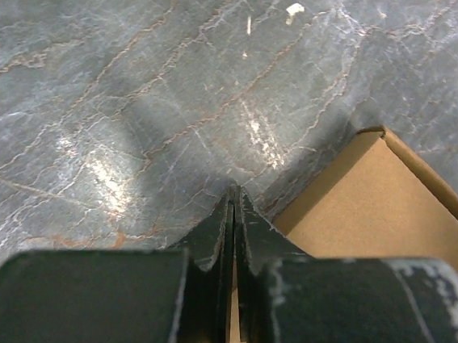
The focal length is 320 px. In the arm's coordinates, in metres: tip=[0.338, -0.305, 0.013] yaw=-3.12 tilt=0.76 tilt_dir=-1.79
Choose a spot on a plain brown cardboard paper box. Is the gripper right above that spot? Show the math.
Plain brown cardboard paper box: pixel (378, 202)
Spot straight below the gripper: (232, 193)
Error right in the picture ≈ 0.058 m
Error up in the picture ≈ 0.000 m
Picture right, in the arm's axes = (cos(yaw), sin(yaw)) = (cos(-3.12), sin(-3.12)) = (-1.000, -0.022)
Picture up, in the arm's axes = (-sin(yaw), cos(yaw)) = (0.022, -1.000)
Move = error right × picture right + error up × picture up = 0.058 × (-1.000, -0.022) + 0.000 × (0.022, -1.000) = (-0.058, -0.001) m
Goal = tip + move = (0.338, -0.305) + (-0.058, -0.001) = (0.280, -0.306) m
Distance to move = √((-0.058)² + (-0.001)²) = 0.058 m
Lined up (within 0.02 m)? 0.058 ≥ 0.02, so no
